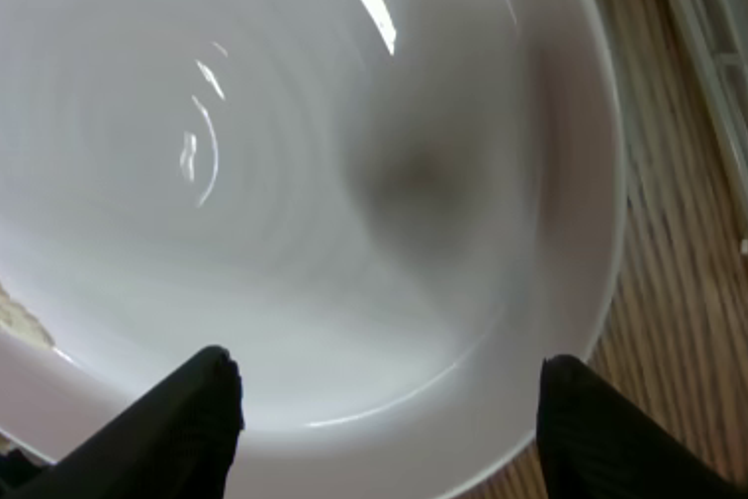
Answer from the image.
Input: Does the large white plate @ (188, 10) lie left or right of the jaws?
Output: Left.
Input: Along the direction of approach, how far does the large white plate @ (188, 10) lie ahead of the tips (centimetres)?
Output: 8.0 cm.
